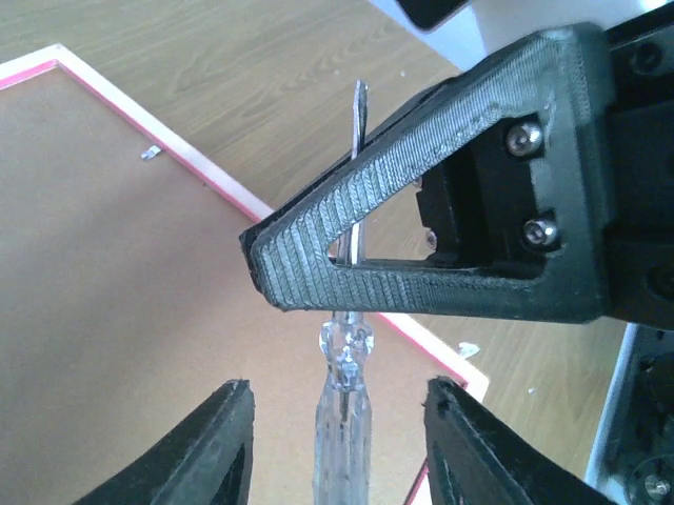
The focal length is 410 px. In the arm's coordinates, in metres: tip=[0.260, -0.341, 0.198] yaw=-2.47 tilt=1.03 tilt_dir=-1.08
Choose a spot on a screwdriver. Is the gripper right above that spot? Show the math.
Screwdriver: at (348, 339)
Going straight down, the gripper lands at: (331, 410)
Gap right in the picture ~ 0.001 m
Gap up in the picture ~ 0.014 m
Picture right, in the arm's axes = (cos(yaw), sin(yaw)) = (cos(-2.47), sin(-2.47)) = (-0.783, -0.622)
Picture up, in the arm's axes = (-sin(yaw), cos(yaw)) = (0.622, -0.783)
Move = gap right * picture right + gap up * picture up = 0.001 * (-0.783, -0.622) + 0.014 * (0.622, -0.783) = (0.008, -0.012) m
Goal = tip + move = (0.260, -0.341) + (0.008, -0.012) = (0.268, -0.353) m
Distance to move = sqrt(0.008**2 + (-0.012)**2) = 0.014 m
Lined up (within 0.02 m)? 0.014 < 0.02, so yes
